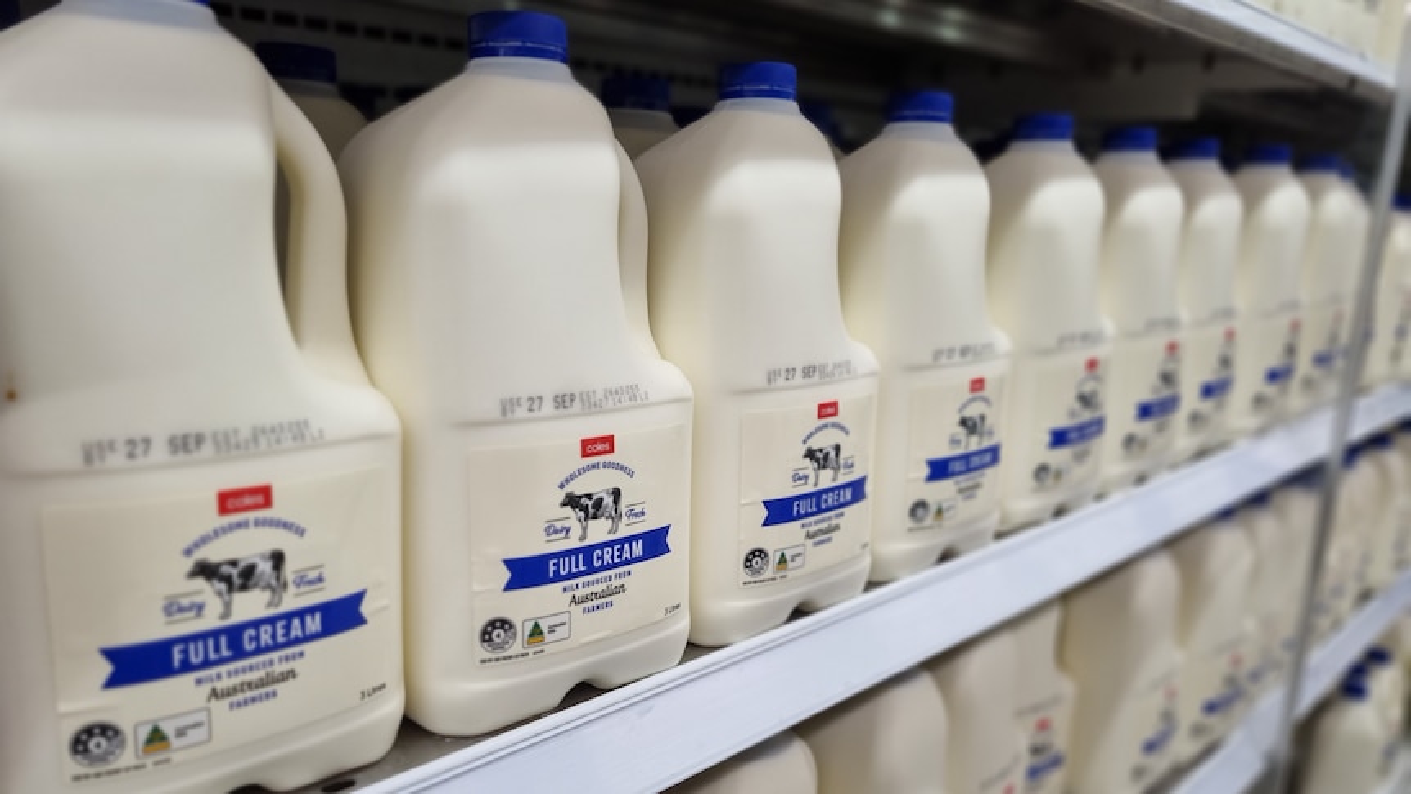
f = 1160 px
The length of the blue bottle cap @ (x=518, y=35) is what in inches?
About 1.4 inches.
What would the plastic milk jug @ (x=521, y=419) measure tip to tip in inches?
About 9.8 inches.
